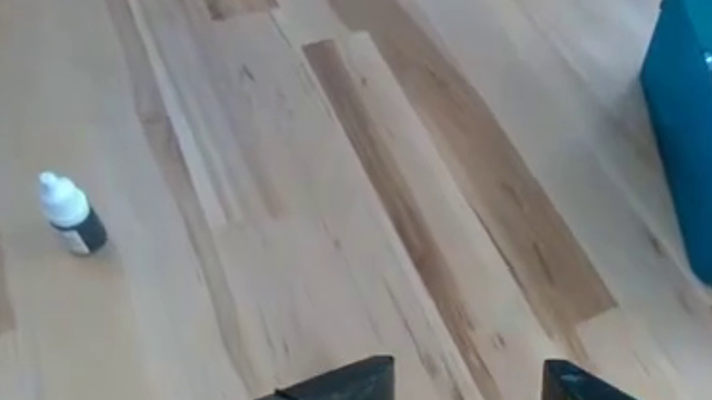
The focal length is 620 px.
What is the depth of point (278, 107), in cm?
35.4
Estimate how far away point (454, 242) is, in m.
0.32
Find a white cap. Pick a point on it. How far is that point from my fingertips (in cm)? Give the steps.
Where the fingertips would meet: at (478, 385), depth ≈ 10.9 cm
White cap: at (65, 202), depth ≈ 27.0 cm
Ahead = object depth − fingertip depth = 27.0 − 10.9 = 16.1 cm
Right of the fingertips ≈ -16.5 cm
Down from the fingertips ≈ -5.2 cm
Total distance = √(ahead² + right² + down²) = √(16.1² + (-16.5)² + (-5.2)²) = 23.6 cm
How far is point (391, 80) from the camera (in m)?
0.37
